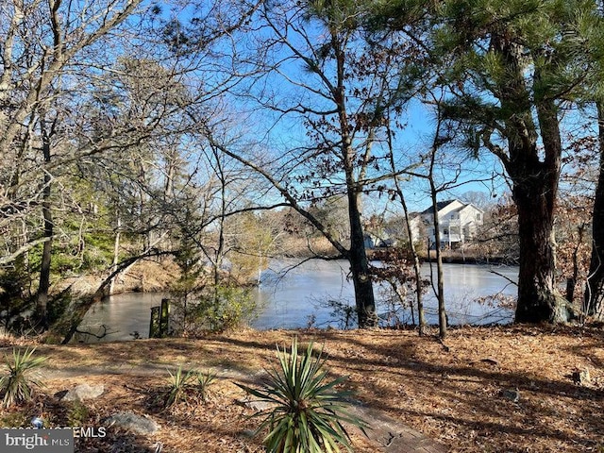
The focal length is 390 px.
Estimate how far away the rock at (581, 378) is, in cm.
366.4
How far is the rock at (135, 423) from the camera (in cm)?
272.7
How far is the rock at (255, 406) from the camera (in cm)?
311.7
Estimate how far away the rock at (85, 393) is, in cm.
319.7
